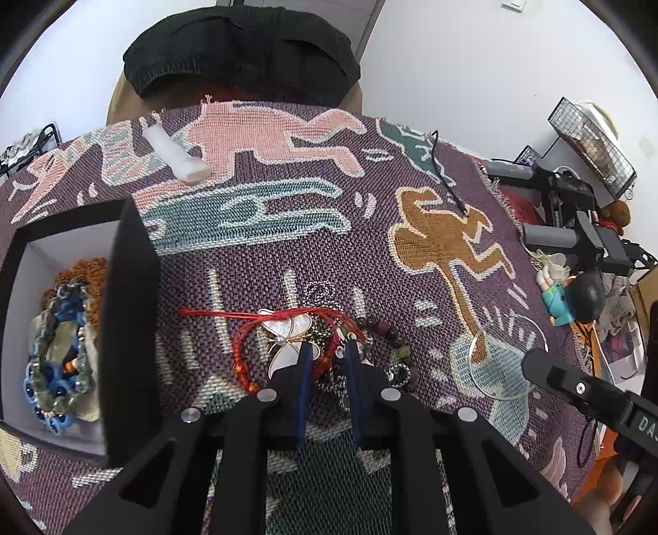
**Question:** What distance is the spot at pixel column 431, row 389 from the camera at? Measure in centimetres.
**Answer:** Approximately 14.7 centimetres.

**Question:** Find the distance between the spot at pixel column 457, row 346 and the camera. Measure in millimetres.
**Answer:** Close to 169 millimetres.

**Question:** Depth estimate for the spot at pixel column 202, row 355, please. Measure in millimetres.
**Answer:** Looks like 121 millimetres.

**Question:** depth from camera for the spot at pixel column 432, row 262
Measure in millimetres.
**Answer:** Somewhere near 204 millimetres.

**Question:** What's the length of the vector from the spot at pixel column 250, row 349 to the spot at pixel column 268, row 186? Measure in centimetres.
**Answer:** Close to 13.5 centimetres.

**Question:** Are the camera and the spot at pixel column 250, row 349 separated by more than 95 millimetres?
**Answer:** yes

